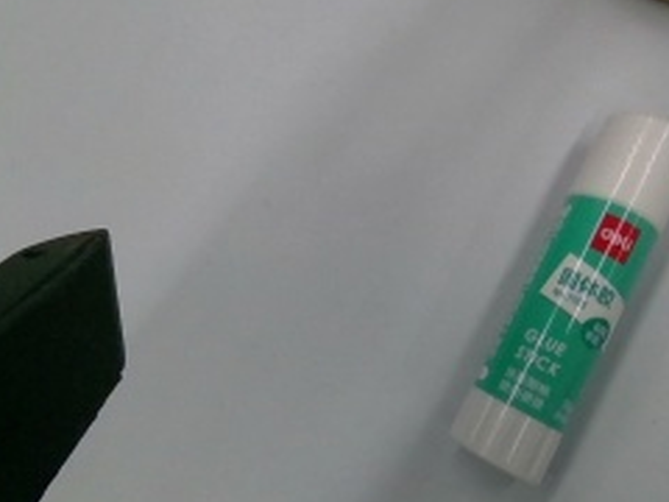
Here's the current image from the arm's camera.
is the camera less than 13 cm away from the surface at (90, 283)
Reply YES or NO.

YES

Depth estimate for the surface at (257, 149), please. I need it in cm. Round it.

Roughly 21 cm.

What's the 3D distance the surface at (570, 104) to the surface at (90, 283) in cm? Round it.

approx 15 cm

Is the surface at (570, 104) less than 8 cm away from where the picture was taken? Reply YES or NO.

NO

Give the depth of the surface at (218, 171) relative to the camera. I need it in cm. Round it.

21 cm.

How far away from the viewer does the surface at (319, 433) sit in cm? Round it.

Its depth is about 18 cm.

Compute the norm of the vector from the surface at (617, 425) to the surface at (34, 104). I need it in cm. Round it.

They're about 23 cm apart.

